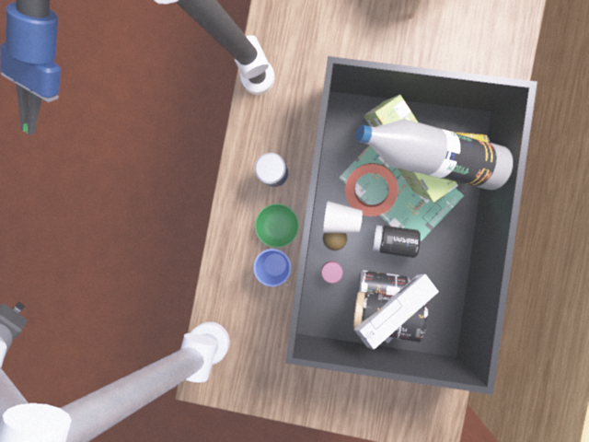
- Taking depth into account, what's the distance between the can located at x=271, y=169 and the cup located at x=272, y=267? Tell me briefly.
- About 24.9cm.
- Tell me the distance between the surface at x=99, y=248 and the ball located at x=335, y=240. Tell me briefly.
- Roughly 137.5cm.
- Distance of the surface at x=168, y=378 relative to the bottle located at x=439, y=153? Tell me briefly.
- Straight line: 62.0cm.
- Along the viewing direction, how far away is the bottle located at x=439, y=153? Tell me briefly.
- Estimated at 91.2cm.
- If I'm looking through this camera, how far away is the ball located at x=335, y=240? Tell me briefly.
- Looks like 114.9cm.
- What's the distance to the can located at x=271, y=169 from the camera position? Tell me briefly.
- About 109.2cm.
- is the surface at x=226, y=400 behind the surface at x=99, y=248 depth-wise
- No
- Tell me how far into the scene the cup located at x=272, y=267 sits, measured from the camera. Tell me briefly.
- 121.0cm or so.
